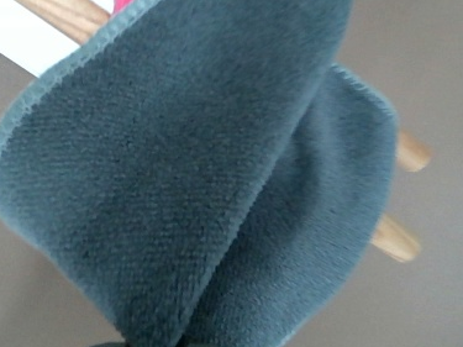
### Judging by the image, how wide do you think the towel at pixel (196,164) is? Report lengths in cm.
11.1

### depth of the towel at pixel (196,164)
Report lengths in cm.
13.6

